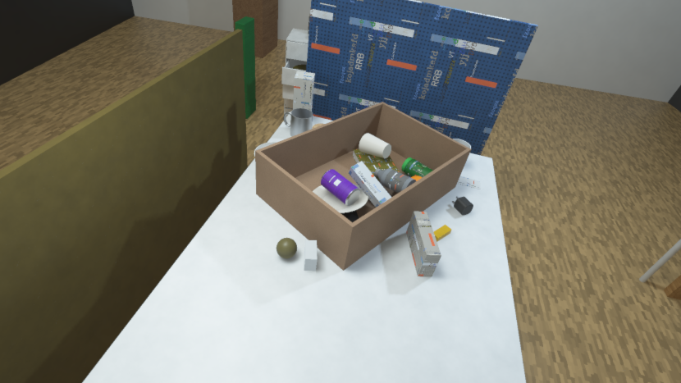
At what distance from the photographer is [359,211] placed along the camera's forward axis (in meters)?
1.203

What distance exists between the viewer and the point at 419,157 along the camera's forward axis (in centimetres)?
142.5

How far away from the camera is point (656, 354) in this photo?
1.636 meters

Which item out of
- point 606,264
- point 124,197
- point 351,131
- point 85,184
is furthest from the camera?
point 606,264

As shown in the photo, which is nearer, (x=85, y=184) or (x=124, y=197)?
(x=85, y=184)

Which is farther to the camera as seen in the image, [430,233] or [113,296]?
[113,296]

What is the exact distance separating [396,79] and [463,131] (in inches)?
16.19

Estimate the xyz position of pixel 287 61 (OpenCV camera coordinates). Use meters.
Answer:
(-0.355, -0.881, 2.507)

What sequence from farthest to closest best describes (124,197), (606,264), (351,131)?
(606,264), (351,131), (124,197)

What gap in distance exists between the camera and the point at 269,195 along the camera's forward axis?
1.145m

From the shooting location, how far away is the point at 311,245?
3.292ft

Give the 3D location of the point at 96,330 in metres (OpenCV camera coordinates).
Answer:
(-0.708, 0.405, 1.081)

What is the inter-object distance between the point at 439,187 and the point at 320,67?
2.875 ft

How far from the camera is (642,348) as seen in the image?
1.652 meters

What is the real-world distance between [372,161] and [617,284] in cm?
155.2

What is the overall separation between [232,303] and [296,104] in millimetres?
893

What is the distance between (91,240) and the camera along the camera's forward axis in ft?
3.187

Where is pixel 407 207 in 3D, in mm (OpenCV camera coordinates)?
(202, 49, 1116)

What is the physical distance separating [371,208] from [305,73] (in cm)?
64.7

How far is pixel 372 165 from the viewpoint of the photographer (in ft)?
4.481

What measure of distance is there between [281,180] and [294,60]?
68.15 inches

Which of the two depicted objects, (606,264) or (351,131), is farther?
(606,264)

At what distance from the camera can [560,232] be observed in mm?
2190
